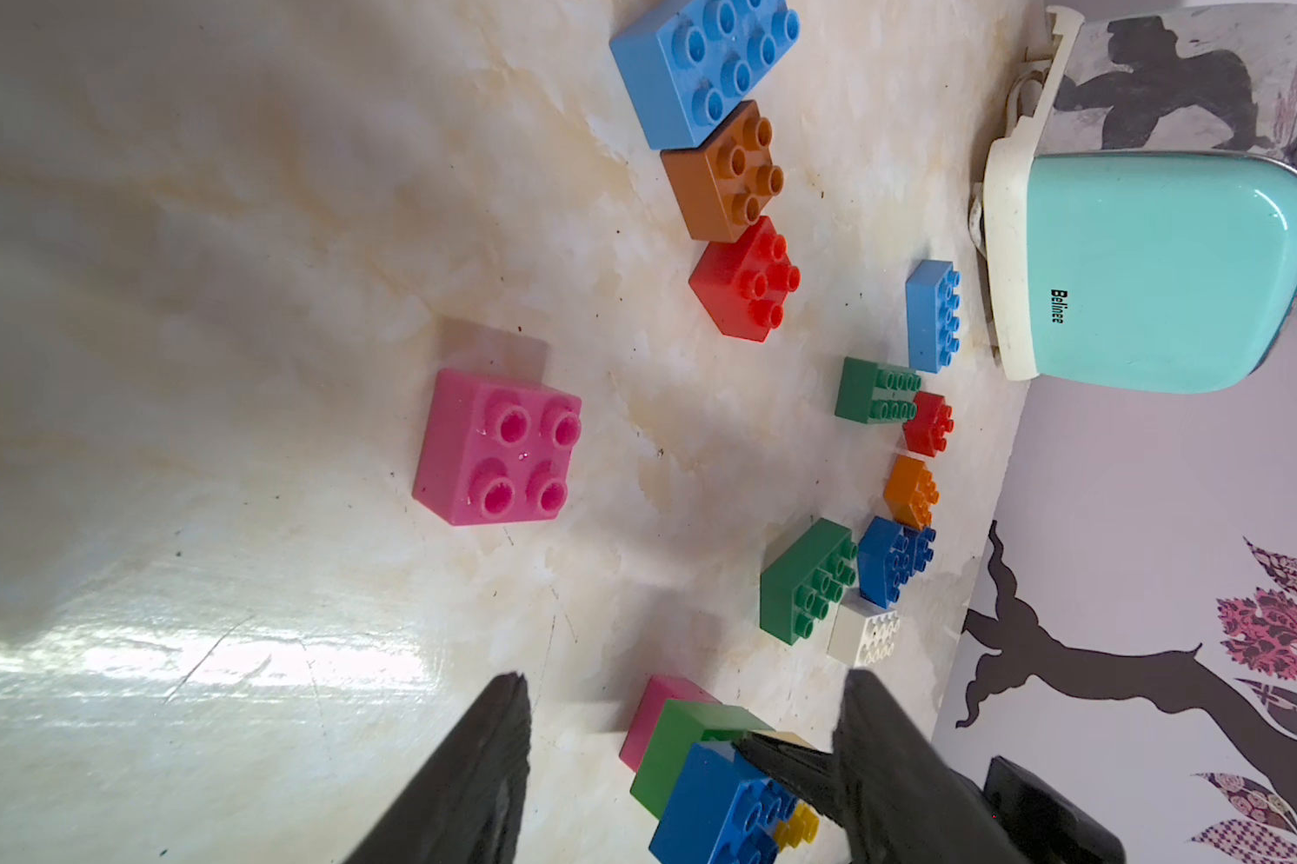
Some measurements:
Input: Claim one: the pink brick near (506, 428) sits left of the blue brick near (702, 47). Claim two: the pink brick near (506, 428) sits right of the blue brick near (702, 47). Which claim is false, the first claim or the second claim?
a: the second claim b: the first claim
Output: a
Input: In a mirror-image copy of this picture, where would the pink brick near (506, 428) be relative to the blue brick near (702, 47): left or right?
a: left b: right
Output: b
Input: In a re-render with exponential distance fog, which would show weaker contrast, the pink brick near (506, 428) or the green brick near (807, 580)?
a: the green brick b: the pink brick
Output: a
